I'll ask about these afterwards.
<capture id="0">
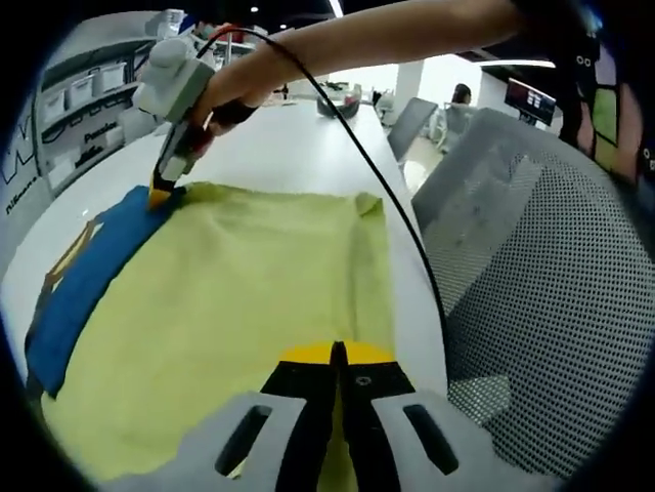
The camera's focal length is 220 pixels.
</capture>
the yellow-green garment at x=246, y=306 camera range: 13.1 centimeters
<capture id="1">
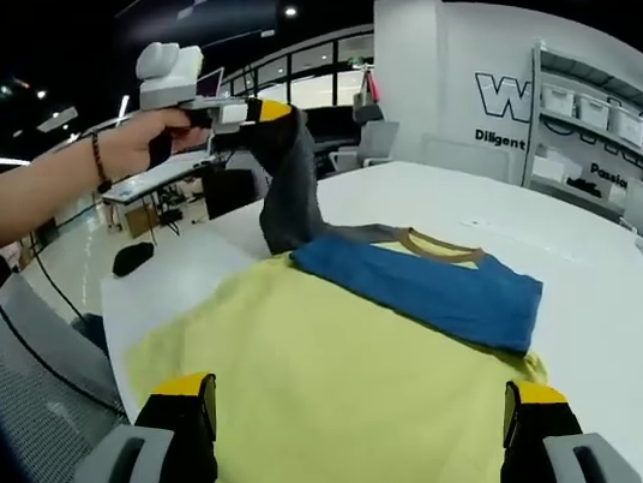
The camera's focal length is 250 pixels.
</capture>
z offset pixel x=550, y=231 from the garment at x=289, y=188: 6.3 centimeters
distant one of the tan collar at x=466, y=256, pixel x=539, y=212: pixel x=539, y=212
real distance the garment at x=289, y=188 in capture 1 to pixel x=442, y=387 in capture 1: 28.9 centimeters
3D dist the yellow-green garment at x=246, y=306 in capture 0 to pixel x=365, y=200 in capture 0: 16.2 centimeters
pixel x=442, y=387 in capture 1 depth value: 15.6 centimeters
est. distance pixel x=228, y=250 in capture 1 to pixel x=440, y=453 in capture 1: 38.9 centimeters
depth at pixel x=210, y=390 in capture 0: 8.5 centimeters
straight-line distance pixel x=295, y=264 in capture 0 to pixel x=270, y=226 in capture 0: 5.6 centimeters
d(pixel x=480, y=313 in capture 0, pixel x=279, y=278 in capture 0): 15.2 centimeters
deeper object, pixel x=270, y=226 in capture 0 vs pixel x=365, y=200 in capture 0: pixel x=365, y=200 in capture 0
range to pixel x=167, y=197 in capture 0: 19.8 centimeters
